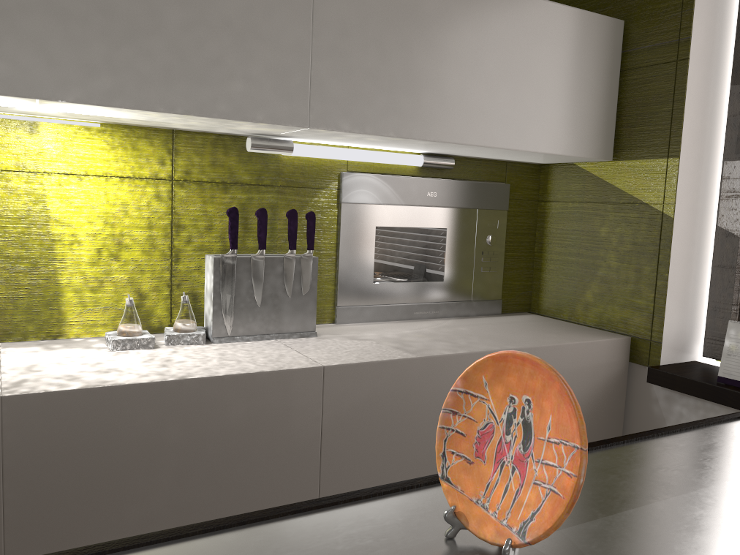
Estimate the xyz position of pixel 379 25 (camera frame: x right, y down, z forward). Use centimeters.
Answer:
(2, -62, 160)

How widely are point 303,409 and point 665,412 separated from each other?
114 centimetres

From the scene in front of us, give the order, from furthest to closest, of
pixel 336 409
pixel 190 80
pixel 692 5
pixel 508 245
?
1. pixel 508 245
2. pixel 692 5
3. pixel 336 409
4. pixel 190 80

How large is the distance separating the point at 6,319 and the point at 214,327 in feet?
1.61

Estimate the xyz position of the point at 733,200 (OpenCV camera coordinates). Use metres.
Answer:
(1.07, -0.23, 1.90)

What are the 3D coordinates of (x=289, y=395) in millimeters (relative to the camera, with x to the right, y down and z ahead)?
(-181, 266, 1455)

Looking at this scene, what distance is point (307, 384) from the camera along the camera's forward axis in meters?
1.48

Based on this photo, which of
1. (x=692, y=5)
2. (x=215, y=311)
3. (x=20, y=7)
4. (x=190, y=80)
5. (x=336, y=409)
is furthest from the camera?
(x=692, y=5)

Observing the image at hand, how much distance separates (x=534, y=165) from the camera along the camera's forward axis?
2345mm

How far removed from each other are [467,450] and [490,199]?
167 centimetres

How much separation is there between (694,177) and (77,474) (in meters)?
1.80

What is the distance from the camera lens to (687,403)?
1.87m

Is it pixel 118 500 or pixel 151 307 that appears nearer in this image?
pixel 118 500

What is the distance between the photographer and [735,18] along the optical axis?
193 centimetres

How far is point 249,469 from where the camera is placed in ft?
4.69

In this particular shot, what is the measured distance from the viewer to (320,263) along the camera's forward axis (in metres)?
1.97

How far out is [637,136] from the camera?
2.00m

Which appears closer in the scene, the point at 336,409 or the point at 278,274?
the point at 336,409

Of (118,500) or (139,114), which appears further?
(139,114)

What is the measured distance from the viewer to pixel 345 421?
154 centimetres

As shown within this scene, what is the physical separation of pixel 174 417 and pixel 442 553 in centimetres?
85

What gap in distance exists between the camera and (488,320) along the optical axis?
220 centimetres

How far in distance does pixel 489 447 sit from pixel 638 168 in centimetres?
161
